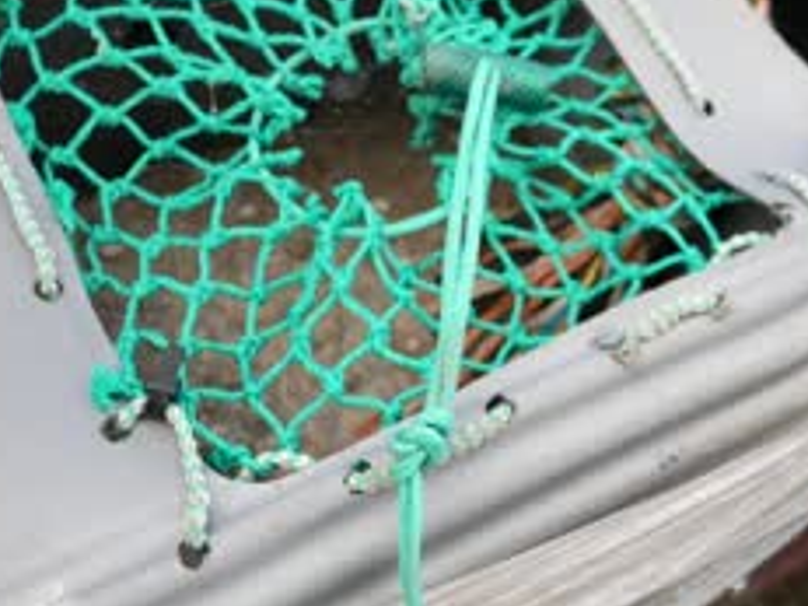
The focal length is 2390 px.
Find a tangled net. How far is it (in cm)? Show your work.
Location: (295, 141)
Endpoints: (22, 134), (736, 197)
Apparent size = sqrt((736 - 22)^2 + (197 - 134)^2) = 717 px
Actual size: about 23.9 cm
Distance from the camera = focal length * actual size / apparent size = 2390 * 23.9 / 717 = 79.7 cm
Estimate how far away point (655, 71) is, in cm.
80.9
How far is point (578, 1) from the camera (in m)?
0.828
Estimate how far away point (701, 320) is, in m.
0.757
